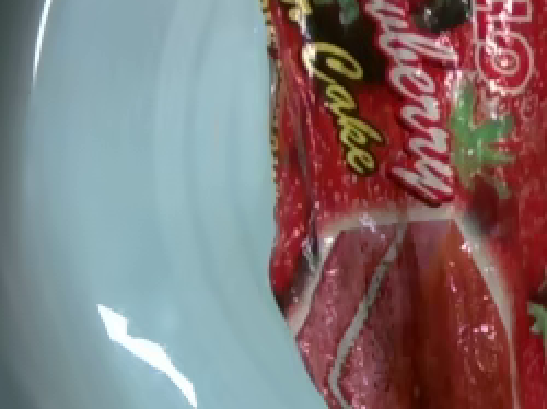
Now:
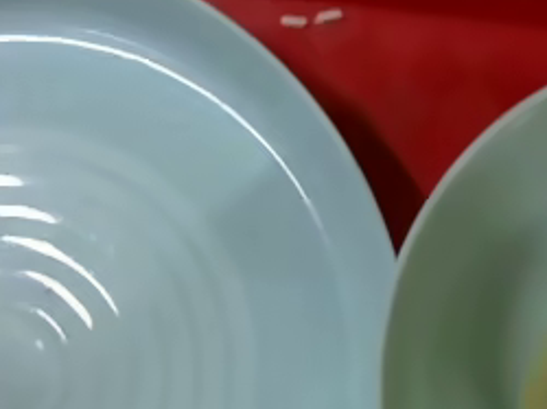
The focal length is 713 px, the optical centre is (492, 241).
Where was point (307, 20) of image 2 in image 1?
out of view
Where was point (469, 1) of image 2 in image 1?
out of view
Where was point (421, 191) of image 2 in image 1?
out of view
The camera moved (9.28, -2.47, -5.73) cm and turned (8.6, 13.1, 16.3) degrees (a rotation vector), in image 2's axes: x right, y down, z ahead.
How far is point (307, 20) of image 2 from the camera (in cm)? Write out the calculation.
Match in image 1: out of view, so can't triangulate
Depth ≈ 17.3 cm
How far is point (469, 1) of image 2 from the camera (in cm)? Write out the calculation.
Match in image 1: out of view, so can't triangulate
Depth ≈ 17.4 cm
